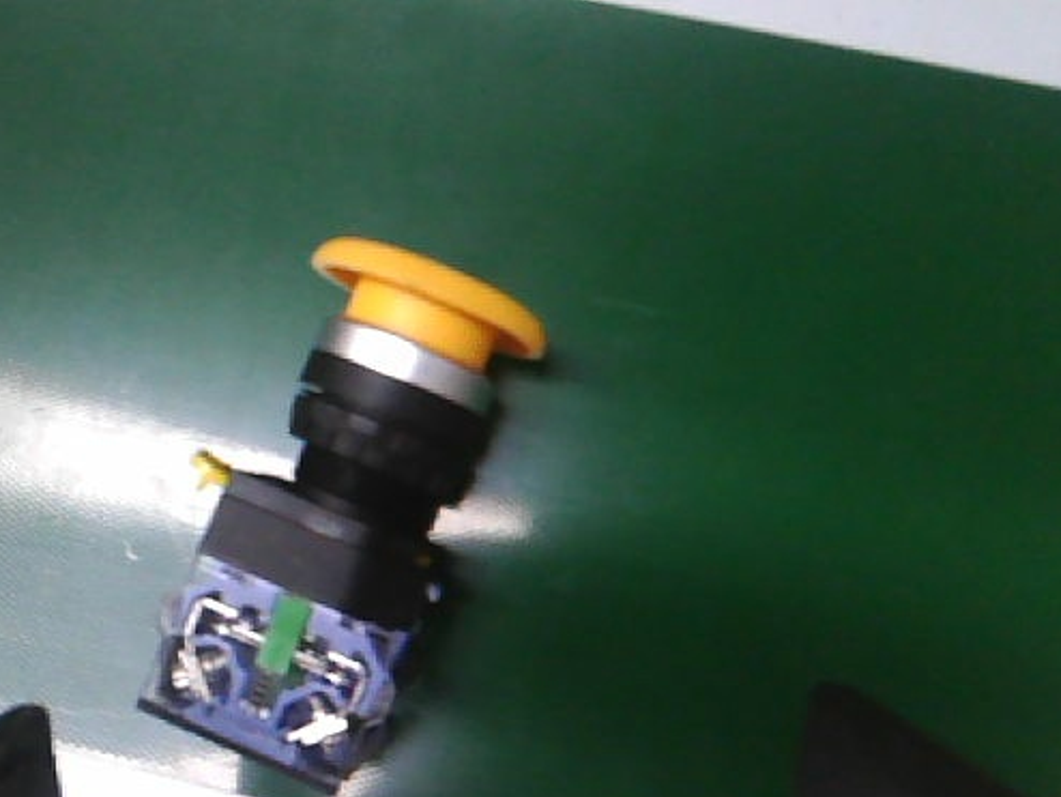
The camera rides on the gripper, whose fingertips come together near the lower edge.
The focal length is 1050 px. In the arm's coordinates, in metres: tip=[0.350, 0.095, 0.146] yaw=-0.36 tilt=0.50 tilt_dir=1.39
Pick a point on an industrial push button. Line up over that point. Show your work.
Industrial push button: at (355, 516)
Where the gripper would land: (482, 728)
Gap right in the image ≈ -0.017 m
Gap up in the image ≈ 0.033 m
Image right, in the arm's axes = (cos(yaw), sin(yaw)) = (cos(-0.36), sin(-0.36)) = (0.936, -0.352)
Image up, in the arm's axes = (-sin(yaw), cos(yaw)) = (0.352, 0.936)
Move = gap right × image right + gap up × image up = -0.017 × (0.936, -0.352) + 0.033 × (0.352, 0.936) = (-0.004, 0.037) m
Goal = tip + move = (0.350, 0.095) + (-0.004, 0.037) = (0.346, 0.132) m
Distance to move = √((-0.004)² + 0.037²) = 0.037 m
Lined up before the move (within 0.02 m)? 0.037 ≥ 0.02, so no
